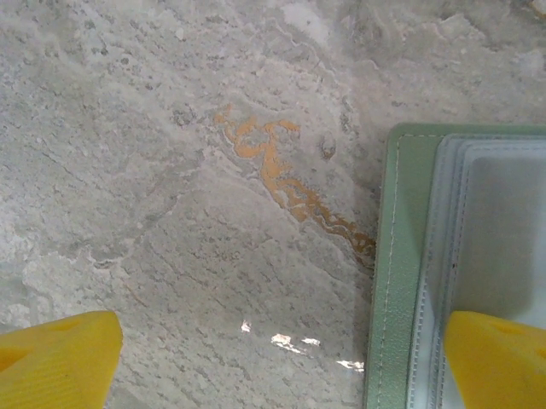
Pixel (x=438, y=79) is at a depth of 9.5 centimetres.
Pixel (x=428, y=315) is at a depth of 9.5 centimetres.
Pixel (x=356, y=51) is at a depth of 9.8 centimetres.
Pixel (x=214, y=215) is at a depth of 11.0 centimetres.
Pixel (x=391, y=175) is at a depth of 9.2 centimetres.
Pixel (x=129, y=185) is at a depth of 11.4 centimetres.
Measured from the camera, pixel (x=286, y=175) is 10.5 centimetres away.
The straight-line distance between pixel (x=286, y=175) and pixel (x=129, y=185) is 5.5 centimetres.
